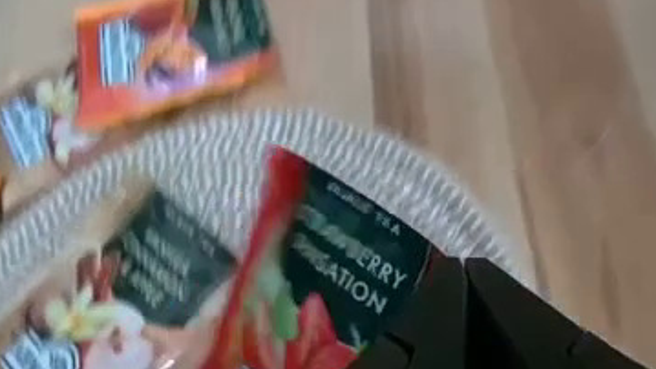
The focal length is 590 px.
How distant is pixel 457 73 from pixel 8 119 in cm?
17.4

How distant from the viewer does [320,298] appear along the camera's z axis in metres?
0.17

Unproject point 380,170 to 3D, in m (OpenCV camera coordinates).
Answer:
(0.018, -0.004, 0.189)

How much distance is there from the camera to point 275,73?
226 mm

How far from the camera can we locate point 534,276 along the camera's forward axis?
162mm

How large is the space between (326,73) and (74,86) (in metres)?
0.10

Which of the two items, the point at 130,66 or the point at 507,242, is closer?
the point at 507,242

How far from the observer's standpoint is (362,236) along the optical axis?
6.83 inches

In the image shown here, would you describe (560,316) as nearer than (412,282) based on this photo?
Yes

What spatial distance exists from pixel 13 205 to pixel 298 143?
10.4 cm

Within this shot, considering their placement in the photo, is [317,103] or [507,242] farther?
[317,103]

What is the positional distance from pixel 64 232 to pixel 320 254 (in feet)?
0.29

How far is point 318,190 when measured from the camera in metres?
0.19

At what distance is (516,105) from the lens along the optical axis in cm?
18.9

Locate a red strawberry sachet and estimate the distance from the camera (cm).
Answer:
(307,296), 16.9 cm

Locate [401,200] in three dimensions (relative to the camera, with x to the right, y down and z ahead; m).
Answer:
(0.023, 0.005, 0.182)

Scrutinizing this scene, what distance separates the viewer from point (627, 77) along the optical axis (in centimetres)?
18.1

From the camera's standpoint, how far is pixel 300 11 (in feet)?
0.78
